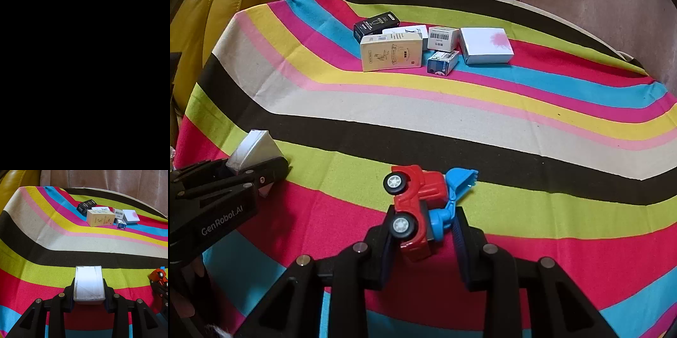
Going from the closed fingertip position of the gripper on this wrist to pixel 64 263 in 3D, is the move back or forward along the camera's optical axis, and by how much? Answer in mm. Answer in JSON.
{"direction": "forward", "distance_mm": 32}

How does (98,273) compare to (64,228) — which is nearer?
(98,273)

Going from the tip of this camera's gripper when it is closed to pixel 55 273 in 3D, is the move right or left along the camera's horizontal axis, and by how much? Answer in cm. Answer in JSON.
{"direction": "left", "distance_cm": 6.3}

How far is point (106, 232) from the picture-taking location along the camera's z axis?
249 mm

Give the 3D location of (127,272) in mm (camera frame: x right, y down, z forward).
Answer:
(90, 37, 146)

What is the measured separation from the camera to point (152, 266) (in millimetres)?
153

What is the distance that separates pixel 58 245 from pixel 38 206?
13.6 cm

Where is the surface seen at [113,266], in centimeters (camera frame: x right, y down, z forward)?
(6.2, 2.6, 15.7)

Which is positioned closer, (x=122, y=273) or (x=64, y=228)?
(x=122, y=273)

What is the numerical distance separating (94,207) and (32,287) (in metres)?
0.353

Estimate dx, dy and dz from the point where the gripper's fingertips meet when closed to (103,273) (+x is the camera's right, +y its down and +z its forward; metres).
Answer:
(0.028, -0.004, 0.017)

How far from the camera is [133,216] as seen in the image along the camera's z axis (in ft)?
0.961

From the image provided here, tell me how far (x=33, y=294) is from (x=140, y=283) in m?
0.208

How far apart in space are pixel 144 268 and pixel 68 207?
1.061ft

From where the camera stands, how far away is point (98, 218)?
0.841 feet

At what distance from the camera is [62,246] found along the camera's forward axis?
0.197 m

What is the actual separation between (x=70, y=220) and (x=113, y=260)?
0.199 meters

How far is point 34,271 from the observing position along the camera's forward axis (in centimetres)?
13.9

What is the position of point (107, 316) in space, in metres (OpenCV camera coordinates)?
(0.034, 0.096, 0.090)

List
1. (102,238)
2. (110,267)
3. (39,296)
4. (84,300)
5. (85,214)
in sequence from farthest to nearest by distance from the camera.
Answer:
1. (85,214)
2. (102,238)
3. (110,267)
4. (39,296)
5. (84,300)

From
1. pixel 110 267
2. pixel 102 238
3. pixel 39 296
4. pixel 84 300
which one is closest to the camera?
pixel 84 300

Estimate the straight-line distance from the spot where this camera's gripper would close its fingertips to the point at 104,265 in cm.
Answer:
4.9

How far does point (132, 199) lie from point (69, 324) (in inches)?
21.18

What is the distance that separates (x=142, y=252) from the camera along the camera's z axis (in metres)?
0.189

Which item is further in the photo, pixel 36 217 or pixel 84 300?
pixel 36 217

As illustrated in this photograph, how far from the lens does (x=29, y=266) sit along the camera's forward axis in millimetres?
142

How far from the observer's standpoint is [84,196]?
320 mm
